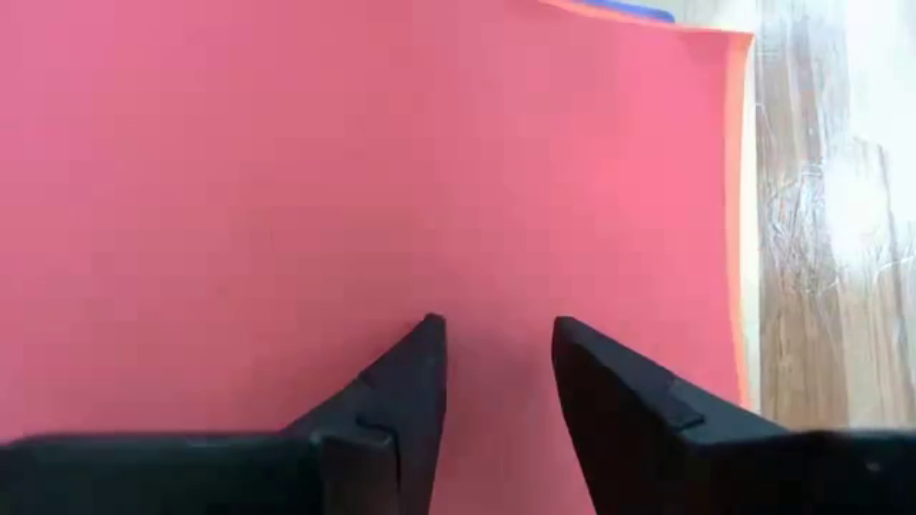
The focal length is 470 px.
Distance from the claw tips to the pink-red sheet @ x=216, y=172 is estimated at 7.6 centimeters.
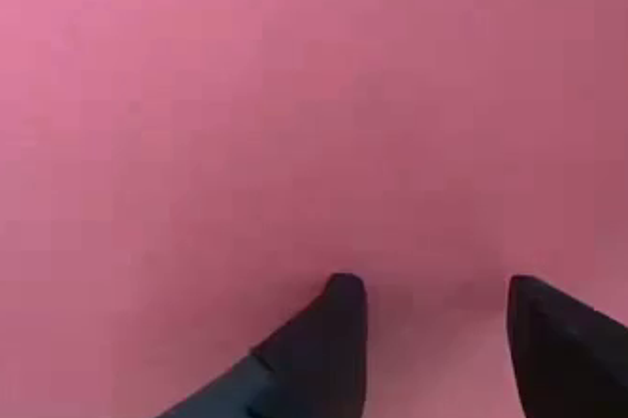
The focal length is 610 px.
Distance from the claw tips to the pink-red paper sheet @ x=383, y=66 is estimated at 4.4 centimeters.
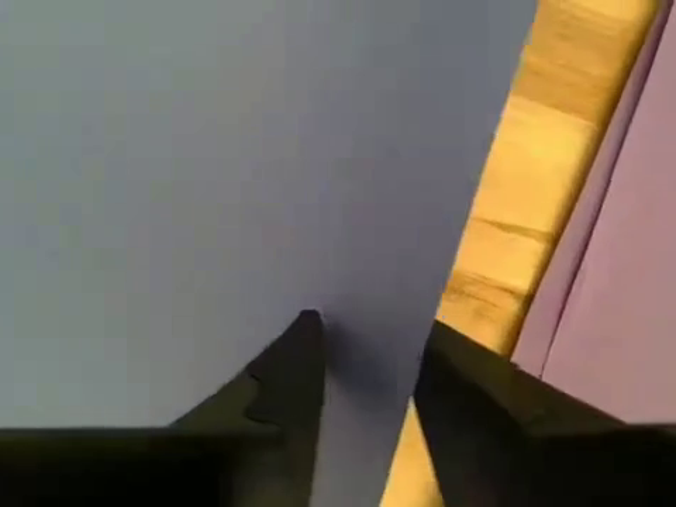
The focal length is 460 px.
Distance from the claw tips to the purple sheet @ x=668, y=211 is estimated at 11.1 centimeters.
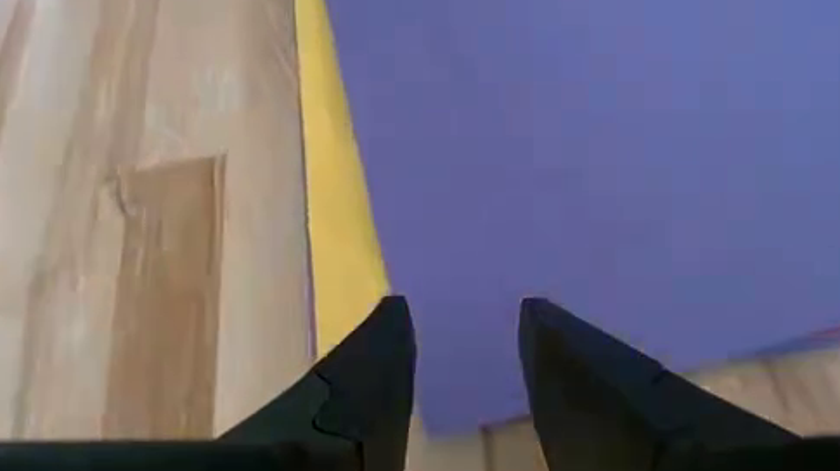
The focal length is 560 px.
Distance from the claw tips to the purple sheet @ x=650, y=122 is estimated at 8.3 centimeters.
